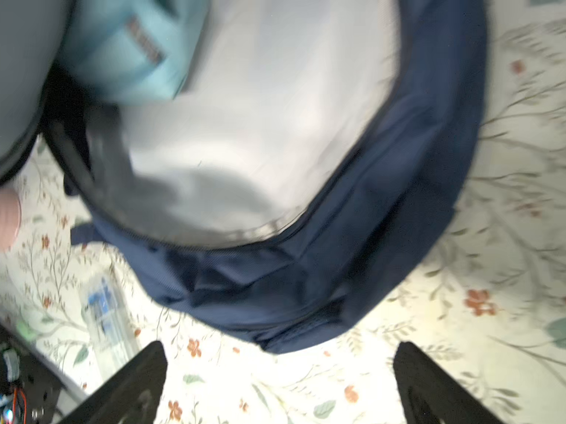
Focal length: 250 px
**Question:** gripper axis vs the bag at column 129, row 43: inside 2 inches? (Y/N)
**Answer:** N.

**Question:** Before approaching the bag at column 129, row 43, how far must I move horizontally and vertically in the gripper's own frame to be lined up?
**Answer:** Left 0.093 metres, then up 0.108 metres.

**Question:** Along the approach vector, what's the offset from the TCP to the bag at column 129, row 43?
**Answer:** 0.123 metres.

